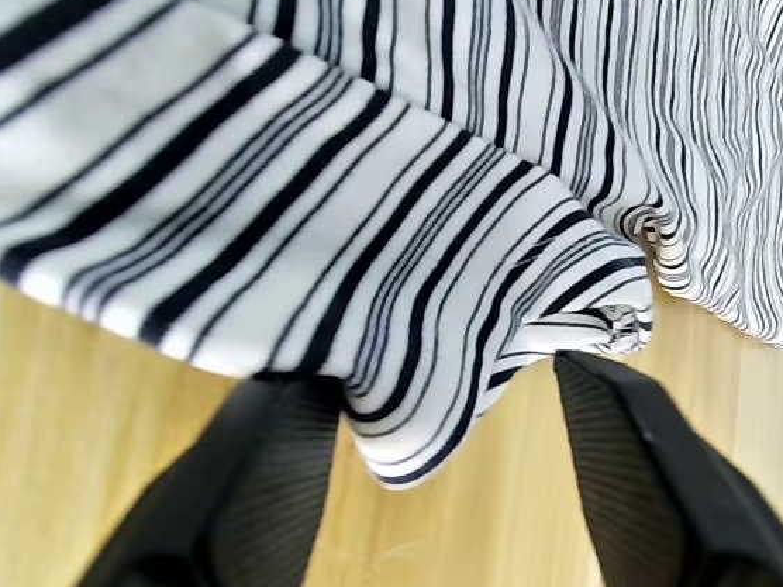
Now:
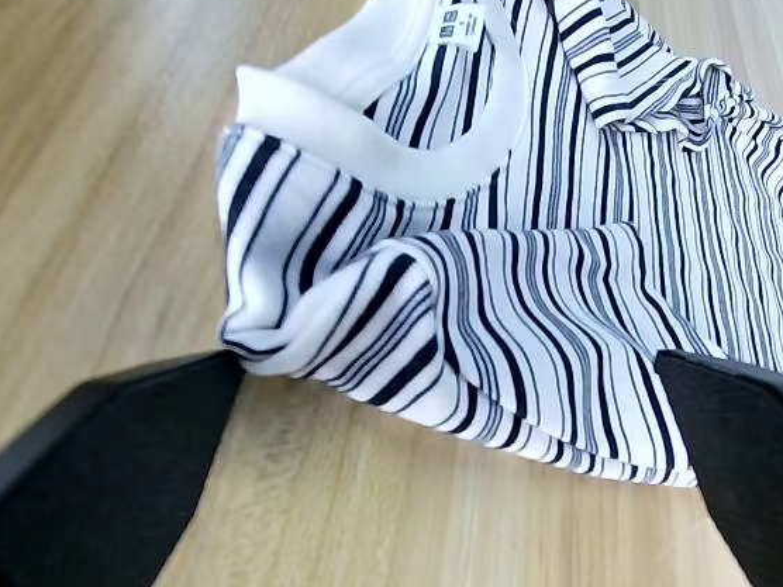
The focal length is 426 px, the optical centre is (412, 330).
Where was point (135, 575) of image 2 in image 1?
on the gripper
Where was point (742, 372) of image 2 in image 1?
on the gripper
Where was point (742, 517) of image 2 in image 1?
on the gripper
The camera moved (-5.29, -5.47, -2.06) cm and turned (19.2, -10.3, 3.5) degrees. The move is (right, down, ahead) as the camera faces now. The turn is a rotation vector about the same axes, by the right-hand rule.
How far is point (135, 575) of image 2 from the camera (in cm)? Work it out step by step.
In image 1: it moves with the camera, so can't triangulate
Depth by eye ≈ 6.4 cm
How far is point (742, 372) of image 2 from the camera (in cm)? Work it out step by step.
In image 1: it moves with the camera, so can't triangulate
Depth by eye ≈ 7.1 cm
